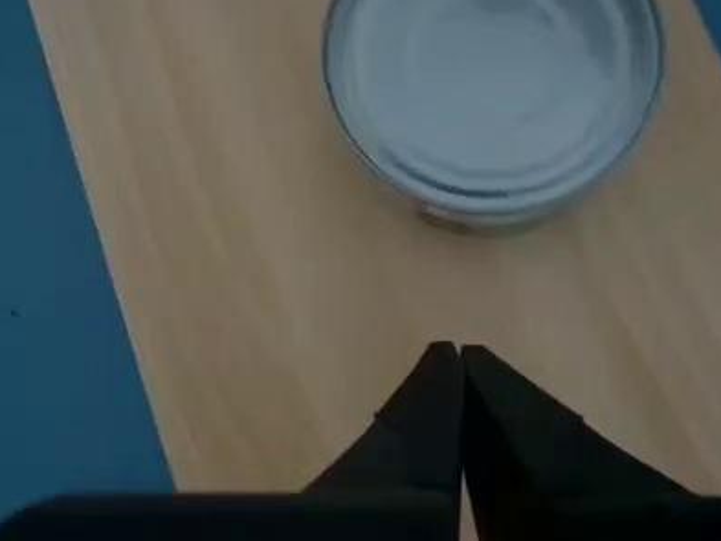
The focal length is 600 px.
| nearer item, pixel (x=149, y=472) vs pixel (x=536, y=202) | pixel (x=536, y=202) |
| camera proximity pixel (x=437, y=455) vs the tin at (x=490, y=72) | pixel (x=437, y=455) |
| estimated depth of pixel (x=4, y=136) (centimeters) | 25.5 |
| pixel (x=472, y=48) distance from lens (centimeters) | 15.5 |
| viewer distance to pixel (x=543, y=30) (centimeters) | 15.3 |
